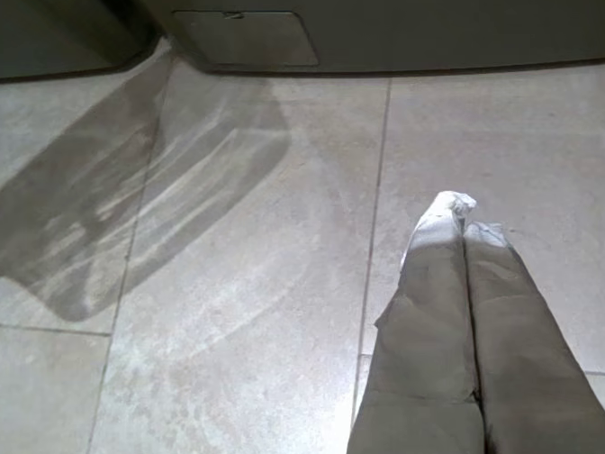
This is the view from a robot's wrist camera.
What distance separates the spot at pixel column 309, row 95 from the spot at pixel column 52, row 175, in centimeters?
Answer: 38
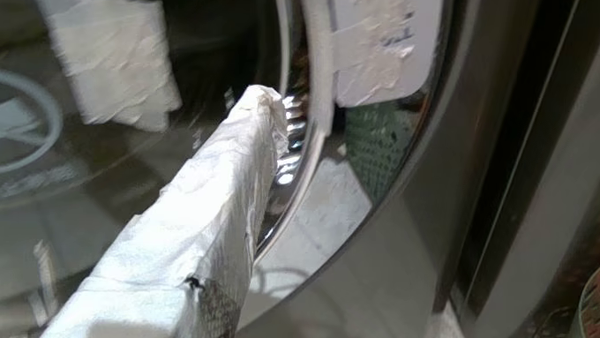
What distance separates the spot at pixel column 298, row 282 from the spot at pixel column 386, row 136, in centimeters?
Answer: 14
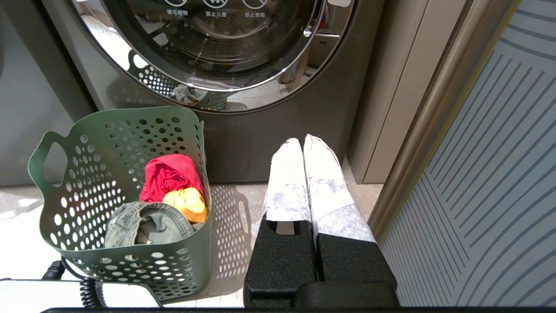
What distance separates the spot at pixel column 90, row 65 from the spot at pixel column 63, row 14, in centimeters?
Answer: 10
